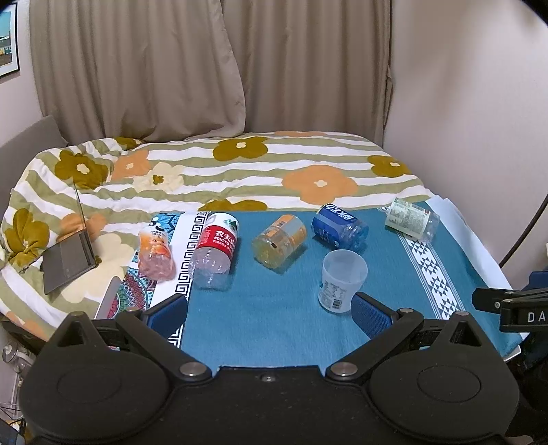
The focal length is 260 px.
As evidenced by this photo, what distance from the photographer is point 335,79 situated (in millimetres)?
1245

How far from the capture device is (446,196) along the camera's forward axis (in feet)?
3.07

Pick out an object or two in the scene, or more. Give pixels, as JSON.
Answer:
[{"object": "cup", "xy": [343, 281]}]

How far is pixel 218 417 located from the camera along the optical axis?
0.146 feet

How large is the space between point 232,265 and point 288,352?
0.18 meters

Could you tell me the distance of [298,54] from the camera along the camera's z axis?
114.3cm

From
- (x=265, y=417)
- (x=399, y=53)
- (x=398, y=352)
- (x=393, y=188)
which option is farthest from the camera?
(x=399, y=53)

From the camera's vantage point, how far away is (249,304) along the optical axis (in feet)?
1.19

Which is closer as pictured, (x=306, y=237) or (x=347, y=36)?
(x=306, y=237)

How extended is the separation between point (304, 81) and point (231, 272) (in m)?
1.29

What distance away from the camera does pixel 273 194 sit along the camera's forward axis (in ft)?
2.94

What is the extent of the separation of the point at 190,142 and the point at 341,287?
1177 millimetres

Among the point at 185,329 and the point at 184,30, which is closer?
the point at 185,329

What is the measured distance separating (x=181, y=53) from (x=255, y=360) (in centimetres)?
141.8

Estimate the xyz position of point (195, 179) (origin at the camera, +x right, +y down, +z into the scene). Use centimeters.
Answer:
(-29.8, -23.7, 100.1)

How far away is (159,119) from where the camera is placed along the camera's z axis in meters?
1.32

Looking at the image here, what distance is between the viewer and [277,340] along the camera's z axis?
319 millimetres

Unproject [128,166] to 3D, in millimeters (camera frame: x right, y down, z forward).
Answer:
(-700, -356, 1106)
